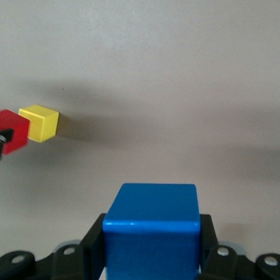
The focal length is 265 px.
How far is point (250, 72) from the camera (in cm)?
44.4
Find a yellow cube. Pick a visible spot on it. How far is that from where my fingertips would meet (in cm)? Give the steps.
Where the fingertips would meet: pixel (156, 229), depth: about 16.4 cm
Yellow cube: pixel (38, 122), depth: about 45.2 cm
Forward = object depth - fingertip depth = 45.2 - 16.4 = 28.8 cm
Right of the fingertips: about -22.2 cm
Down from the fingertips: about -7.9 cm
Distance = sqrt(forward^2 + right^2 + down^2) = sqrt(28.8^2 + (-22.2)^2 + (-7.9)^2) = 37.2 cm
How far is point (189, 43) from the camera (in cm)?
44.2
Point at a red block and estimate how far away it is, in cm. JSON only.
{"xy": [19, 129], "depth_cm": 40.2}
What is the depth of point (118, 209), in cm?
14.1
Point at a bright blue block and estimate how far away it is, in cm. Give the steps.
Location: (152, 238)
Opposite edges: (104, 239), (199, 239)
Span in pixels = 199 - 104 = 95 px
Actual span: about 4.7 cm
Distance = focal length * actual span / span in pixels = 265 * 4.7 / 95 = 13.1 cm
